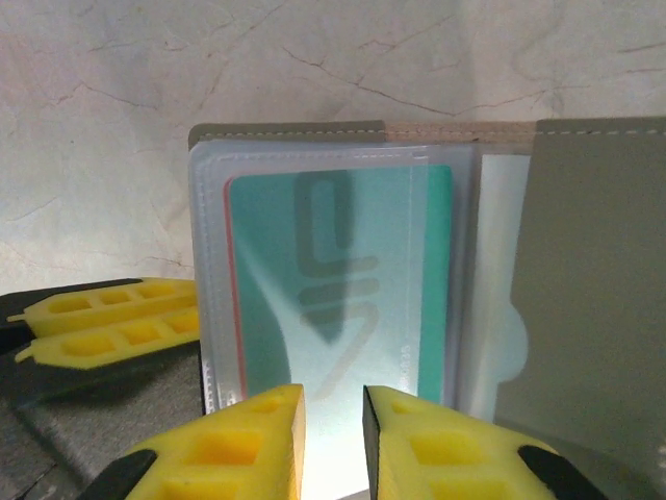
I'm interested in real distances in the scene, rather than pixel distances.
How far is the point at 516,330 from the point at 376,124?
6.7 centimetres

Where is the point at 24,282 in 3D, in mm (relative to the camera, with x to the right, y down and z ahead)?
(-222, 23, 296)

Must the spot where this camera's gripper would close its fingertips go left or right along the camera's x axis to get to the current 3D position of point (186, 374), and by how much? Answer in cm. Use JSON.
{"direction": "left", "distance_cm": 3.5}

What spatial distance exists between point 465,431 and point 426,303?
0.132ft

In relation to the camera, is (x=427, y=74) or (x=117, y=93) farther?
(x=117, y=93)

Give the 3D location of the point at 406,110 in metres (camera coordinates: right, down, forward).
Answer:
(0.022, -0.039, 0.113)

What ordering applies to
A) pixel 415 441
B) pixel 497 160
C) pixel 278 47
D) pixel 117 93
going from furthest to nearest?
1. pixel 117 93
2. pixel 278 47
3. pixel 497 160
4. pixel 415 441

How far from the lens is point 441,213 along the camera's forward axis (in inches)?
3.93

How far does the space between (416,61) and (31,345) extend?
122 millimetres

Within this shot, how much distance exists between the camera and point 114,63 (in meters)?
0.180

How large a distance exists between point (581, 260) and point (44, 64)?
26.0 centimetres

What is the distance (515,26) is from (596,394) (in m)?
0.086

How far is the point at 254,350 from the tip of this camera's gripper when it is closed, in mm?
28

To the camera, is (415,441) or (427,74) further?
(427,74)

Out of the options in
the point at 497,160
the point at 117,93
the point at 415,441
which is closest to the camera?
the point at 415,441

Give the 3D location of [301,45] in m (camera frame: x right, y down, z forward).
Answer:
(-0.008, -0.064, 0.127)

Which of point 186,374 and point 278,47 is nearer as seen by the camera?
point 186,374

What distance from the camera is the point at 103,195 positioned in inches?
8.24

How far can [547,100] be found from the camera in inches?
3.71

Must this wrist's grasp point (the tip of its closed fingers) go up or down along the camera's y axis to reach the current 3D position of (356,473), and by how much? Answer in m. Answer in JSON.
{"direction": "down", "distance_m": 0.030}

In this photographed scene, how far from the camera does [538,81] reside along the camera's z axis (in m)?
0.094

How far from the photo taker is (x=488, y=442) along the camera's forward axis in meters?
0.065

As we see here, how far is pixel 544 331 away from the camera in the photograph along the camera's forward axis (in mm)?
93

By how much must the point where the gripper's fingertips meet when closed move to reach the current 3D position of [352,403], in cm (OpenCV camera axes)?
(0.5, 0.7, 1.9)

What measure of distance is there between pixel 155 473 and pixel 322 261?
2.27 inches

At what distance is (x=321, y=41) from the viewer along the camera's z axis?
0.123 metres

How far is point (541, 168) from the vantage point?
8.6 centimetres
